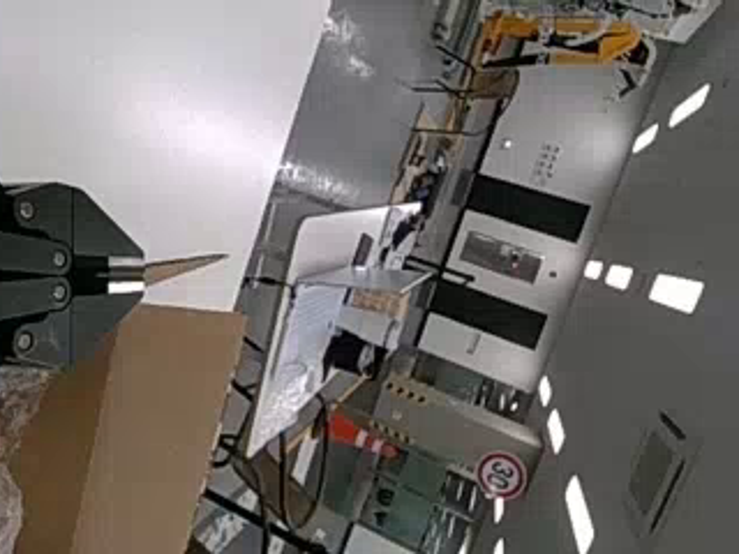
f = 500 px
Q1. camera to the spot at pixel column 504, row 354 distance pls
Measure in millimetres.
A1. ~10116 mm.

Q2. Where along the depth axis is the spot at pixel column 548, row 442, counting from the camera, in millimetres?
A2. ~7532 mm.

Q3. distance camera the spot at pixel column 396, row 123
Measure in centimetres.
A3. ~393.1 cm.

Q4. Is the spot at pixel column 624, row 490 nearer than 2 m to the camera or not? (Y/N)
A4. N.

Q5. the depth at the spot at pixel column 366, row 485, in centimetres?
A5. ~1038.1 cm.

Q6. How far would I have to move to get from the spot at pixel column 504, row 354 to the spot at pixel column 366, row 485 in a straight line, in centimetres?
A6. ~394.4 cm.

